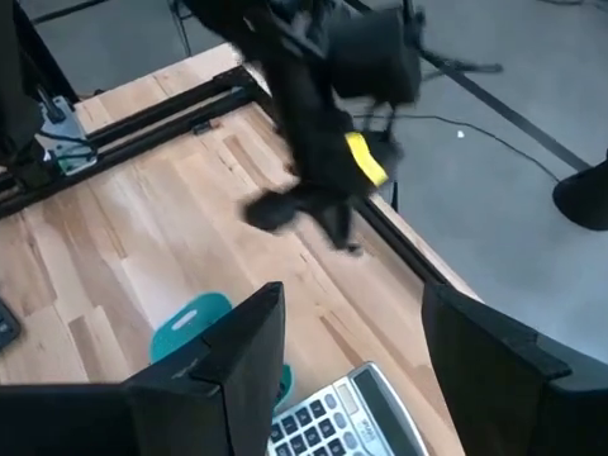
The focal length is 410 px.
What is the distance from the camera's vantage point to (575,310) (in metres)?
1.371

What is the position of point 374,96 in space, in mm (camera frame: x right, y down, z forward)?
(55, -103, 322)

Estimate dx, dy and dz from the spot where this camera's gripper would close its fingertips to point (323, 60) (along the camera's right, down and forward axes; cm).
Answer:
(0.0, -14.8, 20.5)

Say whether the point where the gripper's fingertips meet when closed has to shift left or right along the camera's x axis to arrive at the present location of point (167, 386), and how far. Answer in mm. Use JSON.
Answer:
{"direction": "left", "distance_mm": 33}

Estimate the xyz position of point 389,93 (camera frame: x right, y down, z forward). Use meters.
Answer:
(0.066, -0.104, 0.315)

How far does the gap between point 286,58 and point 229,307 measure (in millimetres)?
293

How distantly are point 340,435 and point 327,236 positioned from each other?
206 millimetres

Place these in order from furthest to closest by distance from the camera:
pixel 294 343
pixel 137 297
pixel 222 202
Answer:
pixel 222 202
pixel 137 297
pixel 294 343

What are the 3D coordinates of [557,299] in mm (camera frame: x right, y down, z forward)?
(890, 251, 1397)

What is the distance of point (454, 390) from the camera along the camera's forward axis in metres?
0.085

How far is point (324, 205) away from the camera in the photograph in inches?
15.38

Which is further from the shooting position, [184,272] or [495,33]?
[495,33]

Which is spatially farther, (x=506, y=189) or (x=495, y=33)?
(x=495, y=33)

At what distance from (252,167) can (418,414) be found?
1.386 ft

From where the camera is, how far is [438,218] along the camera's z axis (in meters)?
1.602

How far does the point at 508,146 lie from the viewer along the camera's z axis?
1.790 m

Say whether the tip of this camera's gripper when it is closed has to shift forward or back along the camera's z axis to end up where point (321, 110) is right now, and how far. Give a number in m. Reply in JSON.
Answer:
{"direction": "forward", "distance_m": 0.239}

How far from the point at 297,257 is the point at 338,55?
0.309 m

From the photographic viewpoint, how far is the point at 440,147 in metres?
1.807

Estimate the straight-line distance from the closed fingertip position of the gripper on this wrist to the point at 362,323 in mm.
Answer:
417

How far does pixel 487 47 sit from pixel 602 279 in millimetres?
1381

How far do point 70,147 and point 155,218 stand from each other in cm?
19.2

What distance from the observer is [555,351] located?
66 millimetres

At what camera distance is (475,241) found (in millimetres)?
1539

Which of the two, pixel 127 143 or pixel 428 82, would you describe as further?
pixel 428 82

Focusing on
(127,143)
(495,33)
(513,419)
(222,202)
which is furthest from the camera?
(495,33)

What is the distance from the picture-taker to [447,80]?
2.046 metres
